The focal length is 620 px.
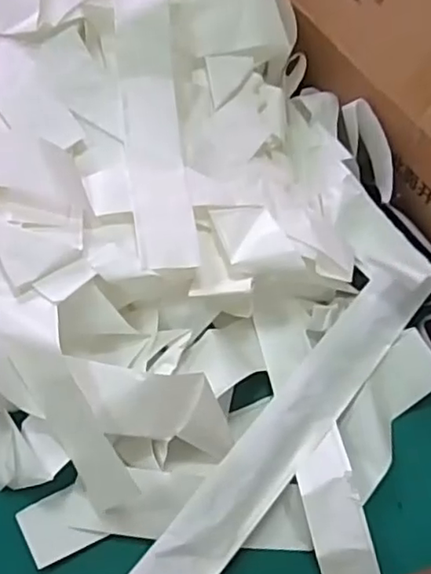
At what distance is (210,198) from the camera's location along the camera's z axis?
483mm

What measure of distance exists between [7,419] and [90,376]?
6.9 centimetres

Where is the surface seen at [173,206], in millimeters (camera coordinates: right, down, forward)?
(-32, -59, 467)

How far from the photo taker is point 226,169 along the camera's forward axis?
1.677 feet

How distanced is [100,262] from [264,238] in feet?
0.408

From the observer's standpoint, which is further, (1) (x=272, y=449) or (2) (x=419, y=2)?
(2) (x=419, y=2)

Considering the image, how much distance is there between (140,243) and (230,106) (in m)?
0.182

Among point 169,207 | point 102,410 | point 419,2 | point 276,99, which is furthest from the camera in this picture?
point 276,99

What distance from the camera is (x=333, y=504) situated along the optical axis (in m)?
0.400

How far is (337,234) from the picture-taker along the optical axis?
20.09 inches

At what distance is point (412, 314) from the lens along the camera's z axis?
0.503 m

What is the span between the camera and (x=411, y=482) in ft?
1.481

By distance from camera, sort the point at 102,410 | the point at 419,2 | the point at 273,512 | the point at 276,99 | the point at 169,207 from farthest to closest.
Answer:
the point at 276,99
the point at 419,2
the point at 169,207
the point at 273,512
the point at 102,410

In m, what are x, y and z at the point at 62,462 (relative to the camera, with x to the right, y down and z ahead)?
(-0.102, 0.117, 0.395)

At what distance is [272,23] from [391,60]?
113mm

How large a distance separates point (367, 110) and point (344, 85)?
0.043 meters

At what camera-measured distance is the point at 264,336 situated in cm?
48.8

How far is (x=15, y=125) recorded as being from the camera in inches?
19.39

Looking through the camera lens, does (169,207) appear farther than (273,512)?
Yes

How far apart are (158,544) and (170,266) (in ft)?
0.622

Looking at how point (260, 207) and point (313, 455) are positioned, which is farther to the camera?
point (260, 207)

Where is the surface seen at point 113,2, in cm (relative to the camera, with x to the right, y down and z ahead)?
(-8.5, -23.2, 52.6)

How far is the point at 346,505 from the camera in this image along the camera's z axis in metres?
0.399
